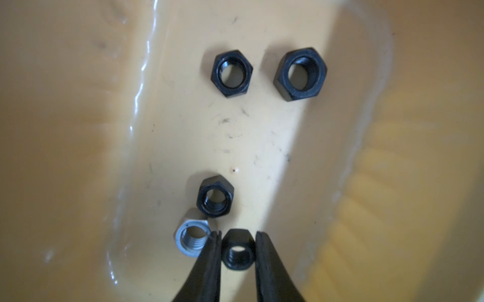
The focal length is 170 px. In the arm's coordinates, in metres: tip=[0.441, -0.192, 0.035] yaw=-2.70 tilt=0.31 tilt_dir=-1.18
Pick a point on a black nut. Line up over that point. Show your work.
Black nut: pixel (238, 252)
Going straight down, the gripper lands at: (239, 241)
Offset right in the image ≈ -0.001 m
Offset up in the image ≈ -0.004 m
Image right, in the arm's axes = (cos(yaw), sin(yaw)) = (cos(-2.70), sin(-2.70)) = (-0.904, -0.427)
Image up, in the arm's axes = (-sin(yaw), cos(yaw)) = (0.427, -0.904)
Move = offset right · image right + offset up · image up = -0.001 · (-0.904, -0.427) + (-0.004) · (0.427, -0.904) = (-0.001, 0.004) m
Target = tip + move = (0.441, -0.192) + (-0.001, 0.004) = (0.440, -0.188) m
Distance to move = √((-0.001)² + 0.004²) = 0.004 m
Lined up before the move (within 0.02 m)? 0.004 < 0.02, so yes
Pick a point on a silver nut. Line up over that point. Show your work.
Silver nut: pixel (192, 240)
Going straight down, the gripper lands at: (239, 241)
Offset right in the image ≈ -0.031 m
Offset up in the image ≈ -0.009 m
Image right, in the arm's axes = (cos(yaw), sin(yaw)) = (cos(-2.70), sin(-2.70)) = (-0.904, -0.427)
Image up, in the arm's axes = (-sin(yaw), cos(yaw)) = (0.427, -0.904)
Move = offset right · image right + offset up · image up = -0.031 · (-0.904, -0.427) + (-0.009) · (0.427, -0.904) = (0.024, 0.021) m
Target = tip + move = (0.441, -0.192) + (0.024, 0.021) = (0.465, -0.171) m
Distance to move = √(0.024² + 0.021²) = 0.032 m
Lined up before the move (within 0.02 m)? 0.032 ≥ 0.02, so no
